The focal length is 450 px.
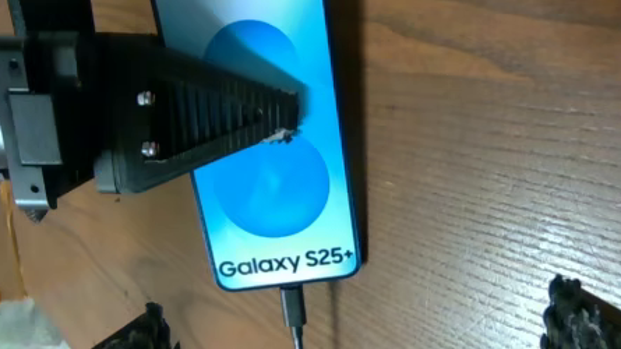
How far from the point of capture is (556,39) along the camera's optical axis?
149mm

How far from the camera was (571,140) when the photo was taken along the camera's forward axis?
0.15 m

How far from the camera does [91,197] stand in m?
0.51

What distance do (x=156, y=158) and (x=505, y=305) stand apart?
0.517 feet

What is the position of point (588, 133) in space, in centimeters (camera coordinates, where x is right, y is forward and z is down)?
(9.5, 14.7, -1.4)

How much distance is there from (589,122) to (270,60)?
131mm

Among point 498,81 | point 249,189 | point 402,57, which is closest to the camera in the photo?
point 498,81

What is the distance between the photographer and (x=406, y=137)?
201 millimetres

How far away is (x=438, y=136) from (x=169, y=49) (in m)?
0.12

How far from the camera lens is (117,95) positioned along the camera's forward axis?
18.8 centimetres

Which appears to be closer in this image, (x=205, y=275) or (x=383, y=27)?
(x=383, y=27)

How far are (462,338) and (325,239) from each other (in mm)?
77

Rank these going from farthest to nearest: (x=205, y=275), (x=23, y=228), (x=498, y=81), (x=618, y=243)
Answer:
(x=23, y=228)
(x=205, y=275)
(x=498, y=81)
(x=618, y=243)

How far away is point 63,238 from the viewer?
0.62 meters

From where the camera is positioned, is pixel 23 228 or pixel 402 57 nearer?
pixel 402 57

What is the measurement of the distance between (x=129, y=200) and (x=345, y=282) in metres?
0.27

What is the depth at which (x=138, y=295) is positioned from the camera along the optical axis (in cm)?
46.4

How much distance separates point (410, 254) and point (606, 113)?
0.10 meters

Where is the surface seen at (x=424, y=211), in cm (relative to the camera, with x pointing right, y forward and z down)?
(5.2, 20.0, 1.7)

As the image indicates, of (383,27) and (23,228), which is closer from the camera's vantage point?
(383,27)

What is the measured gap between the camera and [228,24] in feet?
0.66

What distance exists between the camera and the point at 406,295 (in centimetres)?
21.6

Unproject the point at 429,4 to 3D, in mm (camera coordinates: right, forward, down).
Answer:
(49, 182, -69)
